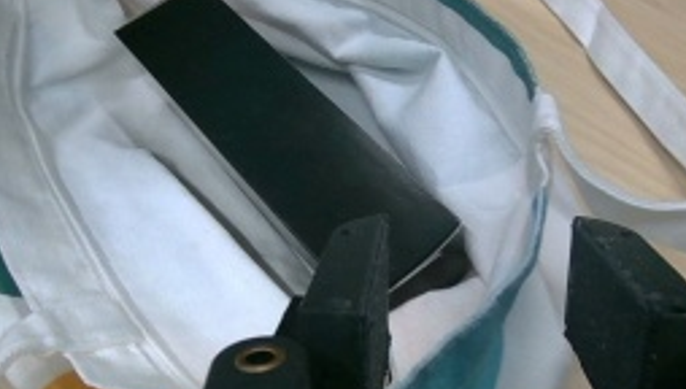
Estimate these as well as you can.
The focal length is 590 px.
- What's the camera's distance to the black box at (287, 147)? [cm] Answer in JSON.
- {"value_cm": 24.0}
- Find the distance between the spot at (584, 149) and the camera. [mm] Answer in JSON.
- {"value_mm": 296}
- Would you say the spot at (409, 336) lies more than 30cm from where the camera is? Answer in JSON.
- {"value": false}
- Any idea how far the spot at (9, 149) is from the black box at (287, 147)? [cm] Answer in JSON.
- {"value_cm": 13.5}
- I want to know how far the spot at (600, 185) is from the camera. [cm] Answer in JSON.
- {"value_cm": 17.9}
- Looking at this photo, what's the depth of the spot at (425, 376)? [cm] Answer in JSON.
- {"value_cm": 14.2}
